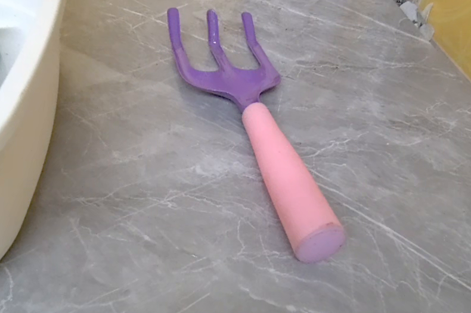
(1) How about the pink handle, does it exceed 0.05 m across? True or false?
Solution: False
